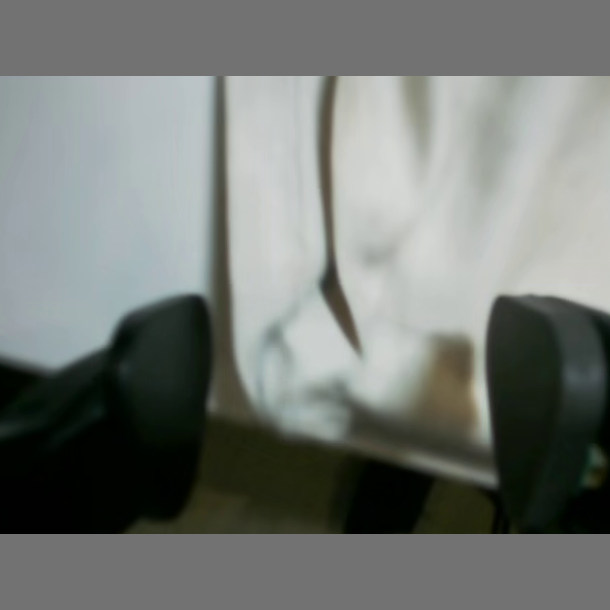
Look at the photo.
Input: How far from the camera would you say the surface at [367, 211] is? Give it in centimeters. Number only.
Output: 15.4
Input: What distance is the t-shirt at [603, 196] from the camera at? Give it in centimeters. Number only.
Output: 15.6
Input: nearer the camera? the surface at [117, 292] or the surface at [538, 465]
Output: surface at [538, 465]
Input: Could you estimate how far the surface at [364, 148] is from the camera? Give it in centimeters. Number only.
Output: 15.1
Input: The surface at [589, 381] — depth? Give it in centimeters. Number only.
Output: 7.0
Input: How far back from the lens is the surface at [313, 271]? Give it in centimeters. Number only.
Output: 15.8
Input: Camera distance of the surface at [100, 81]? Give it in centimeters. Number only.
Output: 14.6
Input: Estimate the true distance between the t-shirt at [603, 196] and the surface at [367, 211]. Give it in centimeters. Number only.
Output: 7.1
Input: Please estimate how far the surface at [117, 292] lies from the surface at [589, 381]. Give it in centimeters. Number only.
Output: 12.7
